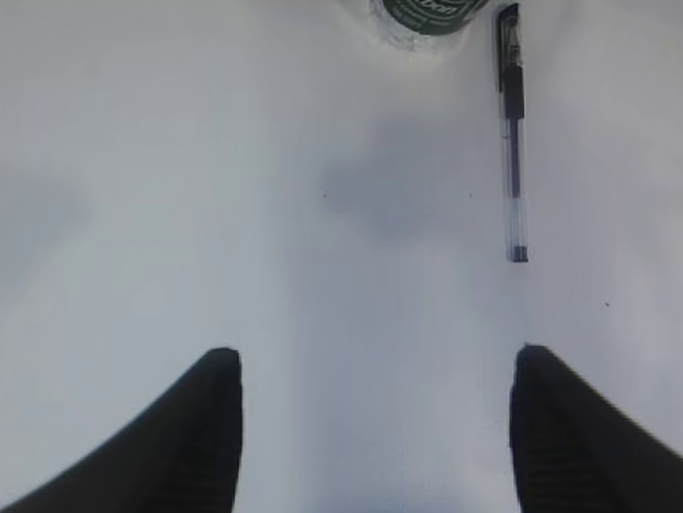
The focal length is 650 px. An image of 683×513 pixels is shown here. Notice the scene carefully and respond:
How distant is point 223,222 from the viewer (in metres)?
0.341

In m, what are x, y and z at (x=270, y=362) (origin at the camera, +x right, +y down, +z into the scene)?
(-0.036, 0.054, 0.340)

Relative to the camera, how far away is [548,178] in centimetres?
37.7

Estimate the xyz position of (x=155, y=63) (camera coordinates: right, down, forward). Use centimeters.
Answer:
(-9.7, -10.0, 34.1)

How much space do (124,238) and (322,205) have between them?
10.1cm

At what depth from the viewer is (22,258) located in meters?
0.323

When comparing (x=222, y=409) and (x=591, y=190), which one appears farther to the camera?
(x=591, y=190)

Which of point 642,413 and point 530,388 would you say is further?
point 642,413

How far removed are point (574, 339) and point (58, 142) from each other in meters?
0.294

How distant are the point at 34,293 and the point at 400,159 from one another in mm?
197

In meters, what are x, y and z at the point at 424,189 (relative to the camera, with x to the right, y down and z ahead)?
(0.047, -0.038, 0.363)

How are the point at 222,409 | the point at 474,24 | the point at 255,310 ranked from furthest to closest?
the point at 474,24, the point at 255,310, the point at 222,409

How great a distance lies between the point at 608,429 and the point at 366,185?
276mm

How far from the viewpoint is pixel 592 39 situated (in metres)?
0.389

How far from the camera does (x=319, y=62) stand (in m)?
0.357

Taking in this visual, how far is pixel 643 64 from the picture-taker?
394 mm

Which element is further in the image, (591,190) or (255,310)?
(591,190)

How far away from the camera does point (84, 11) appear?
337 mm

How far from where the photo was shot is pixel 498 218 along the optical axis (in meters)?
0.369

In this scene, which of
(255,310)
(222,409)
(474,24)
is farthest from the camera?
(474,24)

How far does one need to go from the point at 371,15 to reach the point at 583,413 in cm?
31.3

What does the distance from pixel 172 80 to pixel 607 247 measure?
261mm

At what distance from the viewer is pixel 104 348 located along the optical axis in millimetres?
327
